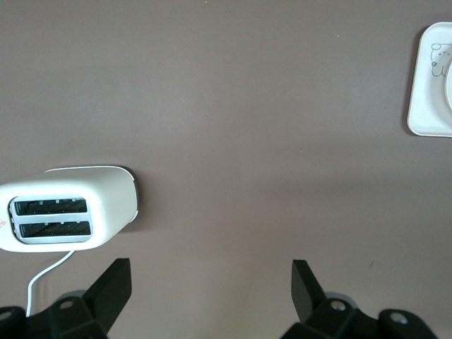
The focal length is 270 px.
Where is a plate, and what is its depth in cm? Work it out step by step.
Pixel: (431, 102)
Edges: (429, 27), (429, 135)
Apparent size = 135 − 27 = 108 px
Physical size ≈ 21.4 cm
Depth = focal length × physical size / apparent size = 270 × 21.4 / 108 = 53.5 cm
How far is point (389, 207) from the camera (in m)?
0.606
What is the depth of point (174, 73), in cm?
57.0
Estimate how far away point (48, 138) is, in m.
0.603
